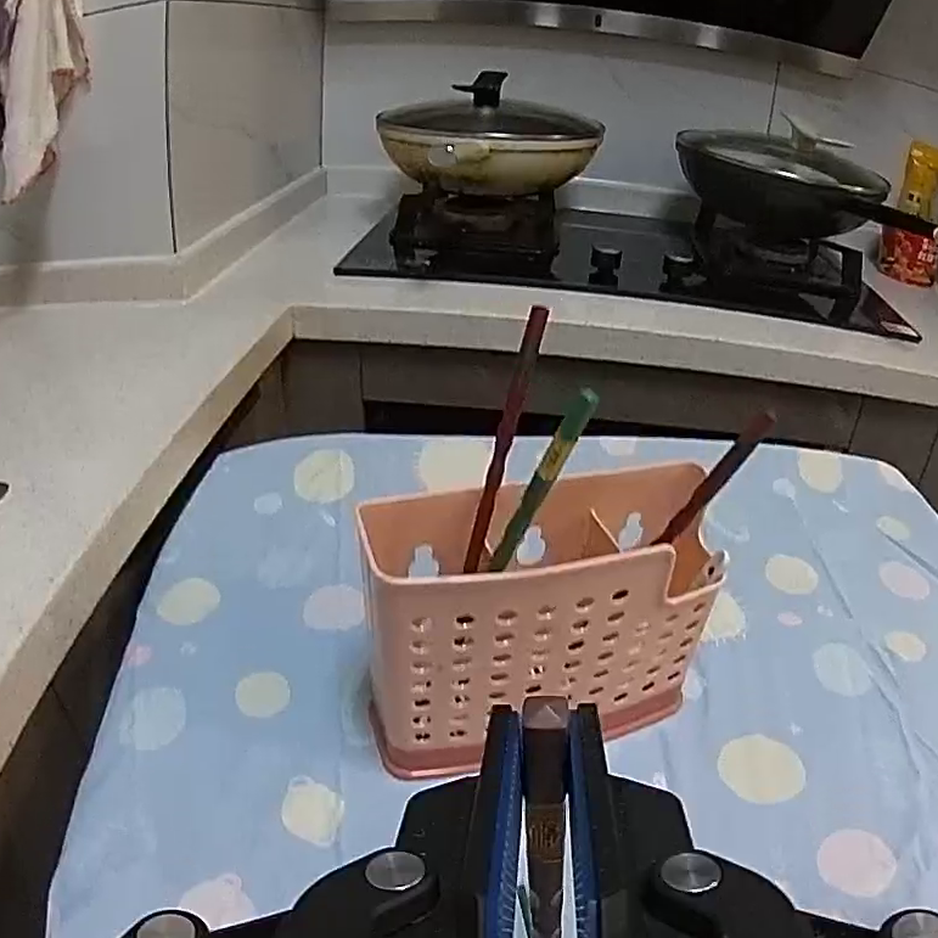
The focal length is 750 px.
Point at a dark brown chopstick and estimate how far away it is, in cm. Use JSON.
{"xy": [760, 423], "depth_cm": 31.5}
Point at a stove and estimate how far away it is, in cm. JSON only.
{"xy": [504, 231], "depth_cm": 99.1}
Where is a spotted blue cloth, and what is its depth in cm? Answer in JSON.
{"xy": [876, 737], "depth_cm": 43.5}
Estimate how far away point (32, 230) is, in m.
0.70
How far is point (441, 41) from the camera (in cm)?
107.3
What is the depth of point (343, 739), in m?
0.40
